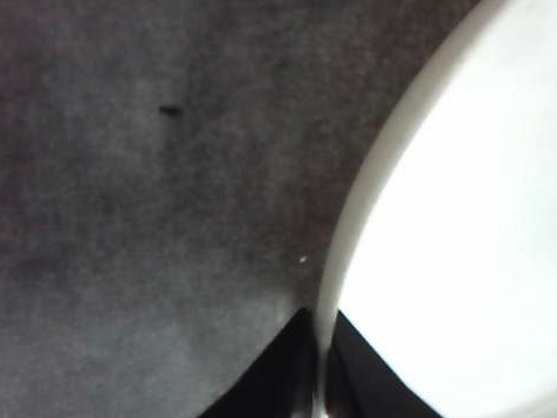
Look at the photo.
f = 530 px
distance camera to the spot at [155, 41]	96 millimetres
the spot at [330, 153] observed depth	120 millimetres
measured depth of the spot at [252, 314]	135 millimetres
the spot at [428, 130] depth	122 millimetres
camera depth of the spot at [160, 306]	124 millimetres
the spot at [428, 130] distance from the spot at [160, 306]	74 millimetres
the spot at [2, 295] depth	110 millimetres
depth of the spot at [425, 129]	121 millimetres
